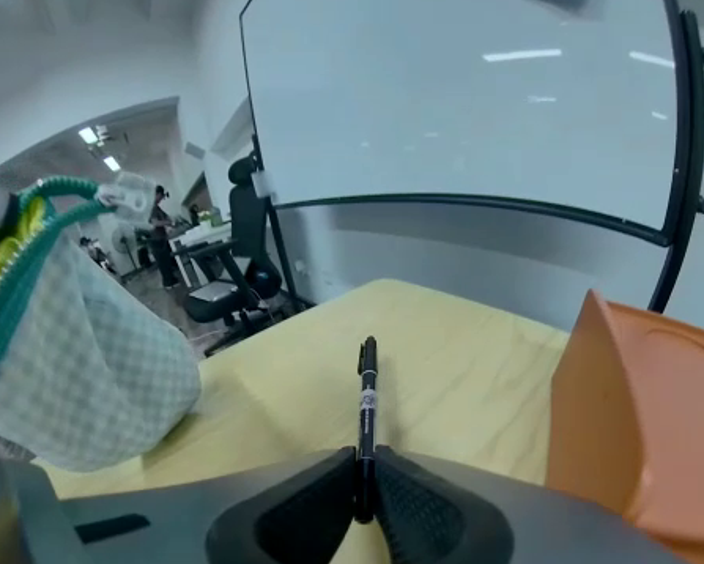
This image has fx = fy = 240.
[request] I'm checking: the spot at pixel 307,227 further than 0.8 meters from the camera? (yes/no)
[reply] yes
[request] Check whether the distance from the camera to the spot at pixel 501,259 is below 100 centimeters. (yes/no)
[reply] yes
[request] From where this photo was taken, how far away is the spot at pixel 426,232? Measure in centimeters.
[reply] 82.4
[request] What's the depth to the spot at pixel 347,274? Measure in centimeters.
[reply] 129.5
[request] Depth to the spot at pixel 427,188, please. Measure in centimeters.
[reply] 45.3
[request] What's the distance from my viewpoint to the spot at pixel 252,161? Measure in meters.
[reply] 1.273
